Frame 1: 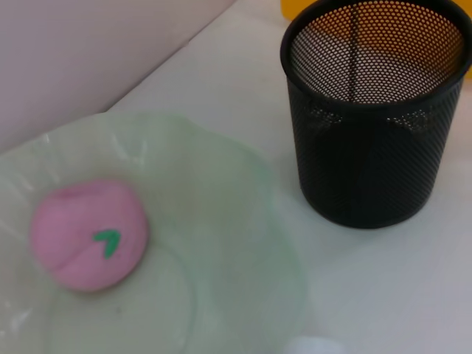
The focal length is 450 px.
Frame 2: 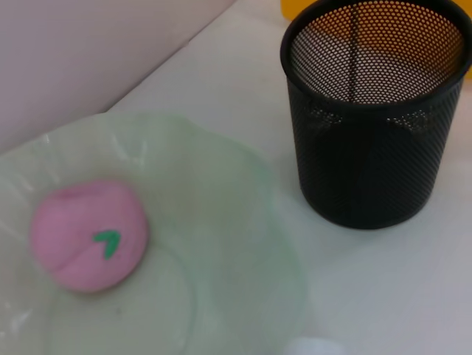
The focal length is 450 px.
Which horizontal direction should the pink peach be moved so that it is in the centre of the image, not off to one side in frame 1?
right
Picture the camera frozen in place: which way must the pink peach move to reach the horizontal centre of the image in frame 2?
right
